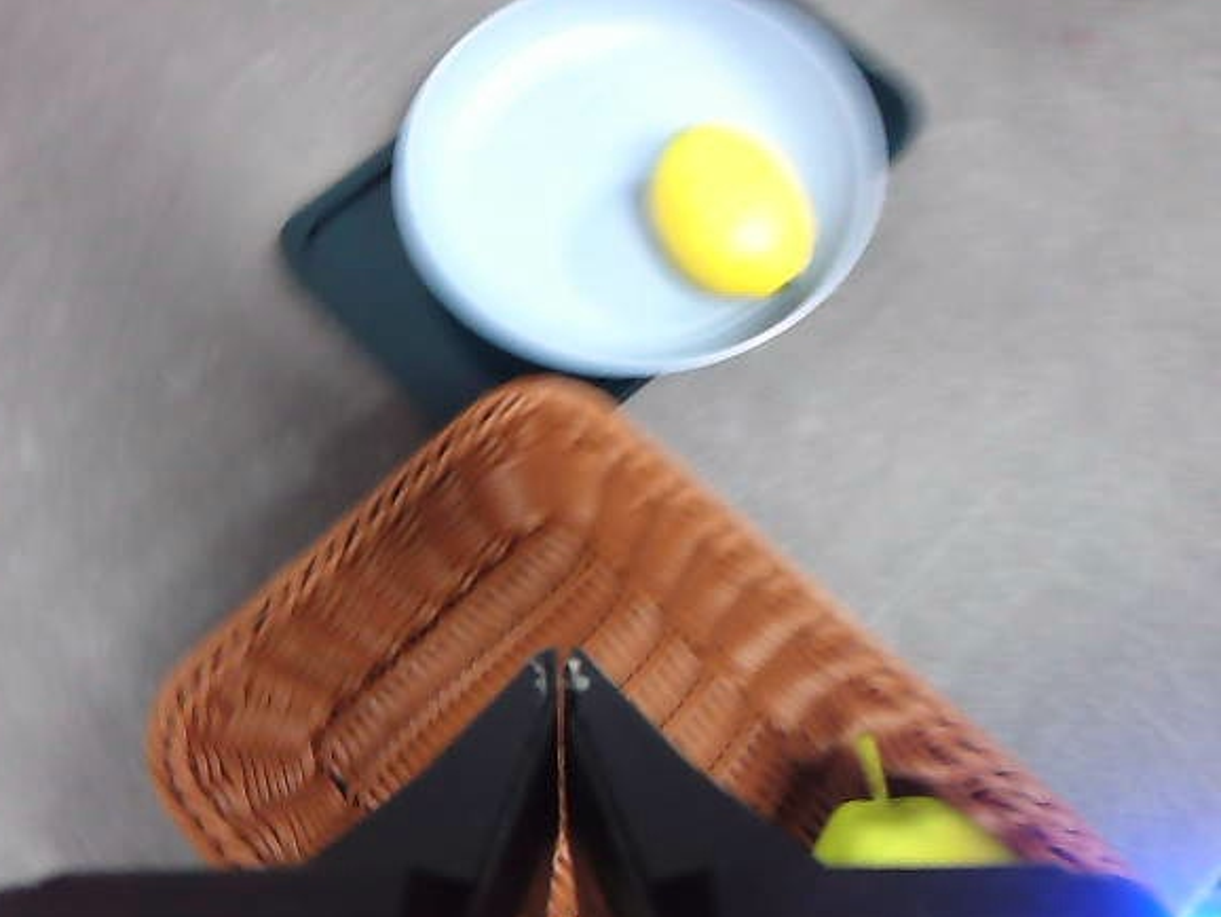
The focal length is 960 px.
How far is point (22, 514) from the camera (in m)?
0.406
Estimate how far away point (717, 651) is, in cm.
35.7
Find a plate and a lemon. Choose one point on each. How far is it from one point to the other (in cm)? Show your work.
Plate: pixel (527, 153), depth ≈ 44.3 cm
Lemon: pixel (729, 212), depth ≈ 37.3 cm
Difference in the image plane ≈ 9.4 cm
Depth difference = 44.3 - 37.3 = 7.0 cm
Total distance = √(difference in the image plane² + depth difference²) = √(9.4² + 7.0²) = 11.7 cm
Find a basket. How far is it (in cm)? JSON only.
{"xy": [505, 594], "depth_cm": 37.5}
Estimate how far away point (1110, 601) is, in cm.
37.5
